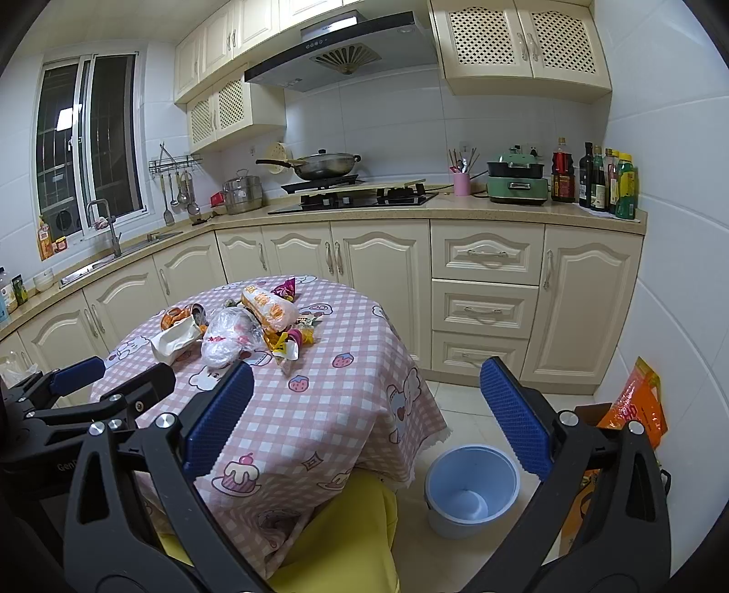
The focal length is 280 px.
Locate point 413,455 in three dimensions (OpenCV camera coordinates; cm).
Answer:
(8.0, 30.1, 41.3)

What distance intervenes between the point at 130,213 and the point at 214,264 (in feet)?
2.62

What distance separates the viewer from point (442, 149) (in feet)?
4.25

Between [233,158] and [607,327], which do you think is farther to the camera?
[233,158]

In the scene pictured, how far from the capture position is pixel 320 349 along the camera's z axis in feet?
1.25

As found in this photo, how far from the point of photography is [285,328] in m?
0.39

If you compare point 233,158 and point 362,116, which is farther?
point 233,158

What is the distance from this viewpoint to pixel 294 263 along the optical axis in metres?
1.26

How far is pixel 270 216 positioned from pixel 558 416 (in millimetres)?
1317

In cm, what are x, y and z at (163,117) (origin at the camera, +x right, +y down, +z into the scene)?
(-147.5, -118.5, 138.2)

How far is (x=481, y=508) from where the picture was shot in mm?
596

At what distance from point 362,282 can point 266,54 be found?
1419 mm

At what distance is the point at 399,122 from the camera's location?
4.363ft

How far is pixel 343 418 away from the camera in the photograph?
0.878 feet

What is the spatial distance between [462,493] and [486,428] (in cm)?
31.6

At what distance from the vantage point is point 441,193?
1319 millimetres

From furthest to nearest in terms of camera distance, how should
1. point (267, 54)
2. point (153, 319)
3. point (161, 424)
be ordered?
point (267, 54)
point (153, 319)
point (161, 424)
